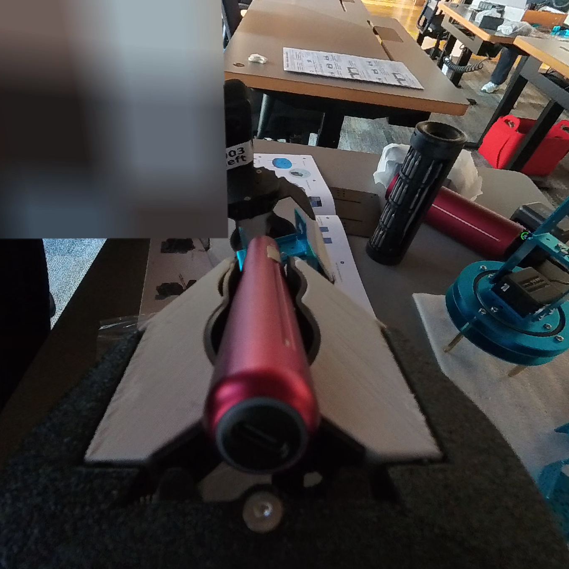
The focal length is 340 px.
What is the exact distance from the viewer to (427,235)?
56.7cm

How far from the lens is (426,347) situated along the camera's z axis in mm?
409

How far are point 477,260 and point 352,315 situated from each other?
1.698ft

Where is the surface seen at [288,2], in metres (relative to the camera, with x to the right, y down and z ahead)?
(0.019, -1.565, 1.944)

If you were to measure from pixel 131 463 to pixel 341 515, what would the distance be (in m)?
0.038

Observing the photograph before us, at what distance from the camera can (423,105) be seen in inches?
41.56

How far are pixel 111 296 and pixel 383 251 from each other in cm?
36.4

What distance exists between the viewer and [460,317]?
371mm

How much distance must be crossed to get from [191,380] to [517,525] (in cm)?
6.5

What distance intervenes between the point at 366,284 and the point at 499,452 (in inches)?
16.25

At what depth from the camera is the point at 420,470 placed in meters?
0.061

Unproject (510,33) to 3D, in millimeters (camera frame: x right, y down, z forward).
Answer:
(1394, -1543, 2228)

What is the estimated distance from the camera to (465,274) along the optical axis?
1.279ft

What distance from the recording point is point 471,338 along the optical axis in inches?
14.10

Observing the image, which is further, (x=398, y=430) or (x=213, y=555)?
(x=398, y=430)

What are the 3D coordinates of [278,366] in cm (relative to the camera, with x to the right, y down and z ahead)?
(-0.1, 1.5, 6.0)

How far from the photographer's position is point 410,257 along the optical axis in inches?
20.59

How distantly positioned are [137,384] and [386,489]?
0.056 metres

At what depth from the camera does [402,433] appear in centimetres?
6.7
